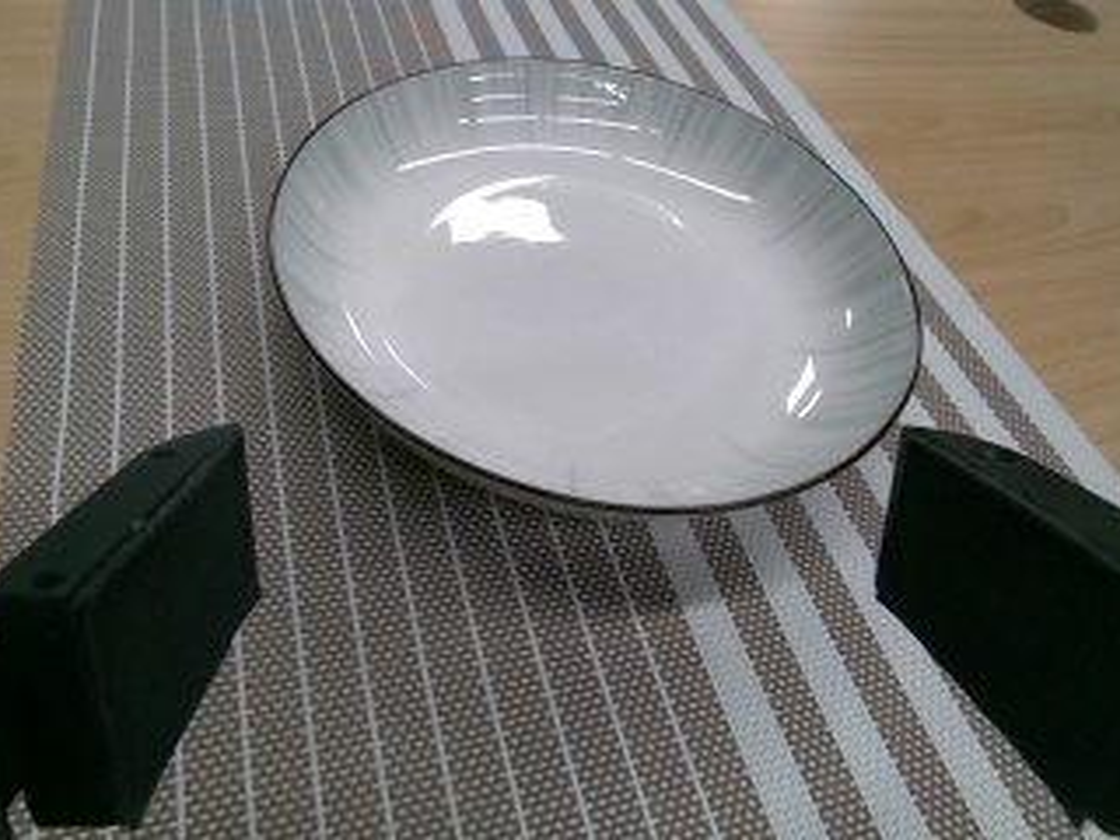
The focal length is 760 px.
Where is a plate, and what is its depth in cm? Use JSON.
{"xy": [596, 292], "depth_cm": 24.3}
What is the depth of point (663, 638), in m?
0.18
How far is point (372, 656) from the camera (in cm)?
16.6
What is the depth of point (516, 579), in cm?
18.1
